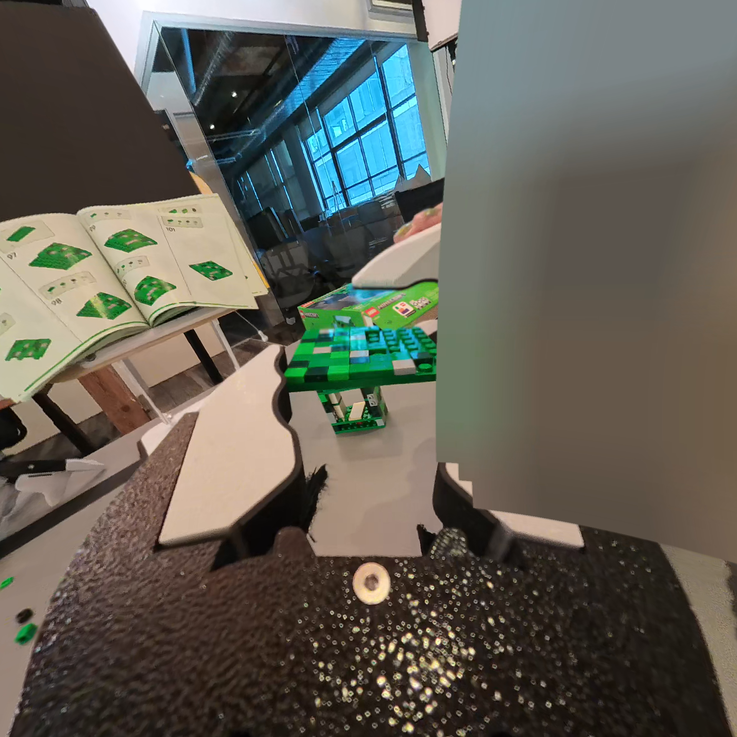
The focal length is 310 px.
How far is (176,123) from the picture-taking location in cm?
301.0

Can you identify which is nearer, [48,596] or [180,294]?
[48,596]

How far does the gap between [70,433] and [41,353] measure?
1720 millimetres

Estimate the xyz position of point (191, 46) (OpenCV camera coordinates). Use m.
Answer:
(-1.780, -3.234, 3.107)

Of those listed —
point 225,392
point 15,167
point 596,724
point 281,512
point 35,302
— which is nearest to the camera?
point 596,724

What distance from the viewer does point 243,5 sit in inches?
89.40

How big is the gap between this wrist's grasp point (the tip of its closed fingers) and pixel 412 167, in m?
5.191

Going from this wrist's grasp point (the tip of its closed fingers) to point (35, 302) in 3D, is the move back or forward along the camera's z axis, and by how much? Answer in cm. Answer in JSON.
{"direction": "forward", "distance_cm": 21.6}

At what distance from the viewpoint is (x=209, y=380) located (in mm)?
3033

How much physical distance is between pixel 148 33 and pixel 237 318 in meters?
2.463

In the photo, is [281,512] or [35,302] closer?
[281,512]

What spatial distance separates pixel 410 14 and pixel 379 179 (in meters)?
1.814

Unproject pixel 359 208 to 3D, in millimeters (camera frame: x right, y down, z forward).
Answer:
(-132, -2256, 4353)

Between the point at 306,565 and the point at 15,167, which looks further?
the point at 15,167

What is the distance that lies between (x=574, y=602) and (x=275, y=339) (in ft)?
12.045

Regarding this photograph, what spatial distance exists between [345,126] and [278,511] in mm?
5927

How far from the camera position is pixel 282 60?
3.821 meters

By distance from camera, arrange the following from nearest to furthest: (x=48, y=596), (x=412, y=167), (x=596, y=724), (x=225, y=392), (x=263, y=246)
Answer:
1. (x=596, y=724)
2. (x=225, y=392)
3. (x=48, y=596)
4. (x=263, y=246)
5. (x=412, y=167)

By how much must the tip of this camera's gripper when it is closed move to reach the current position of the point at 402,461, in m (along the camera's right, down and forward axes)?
(0.034, 0.101, 0.162)

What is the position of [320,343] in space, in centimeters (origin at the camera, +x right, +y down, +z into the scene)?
(-2.2, -1.2, 14.4)

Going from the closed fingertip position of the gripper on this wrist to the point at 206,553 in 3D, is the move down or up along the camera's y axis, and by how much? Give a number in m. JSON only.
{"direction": "down", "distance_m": 0.043}

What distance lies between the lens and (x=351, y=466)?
322 millimetres

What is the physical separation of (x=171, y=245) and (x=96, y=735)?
1.760ft

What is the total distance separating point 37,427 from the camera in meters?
2.836

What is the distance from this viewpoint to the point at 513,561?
6.1 cm

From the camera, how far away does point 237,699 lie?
39 millimetres

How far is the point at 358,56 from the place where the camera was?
3.776m
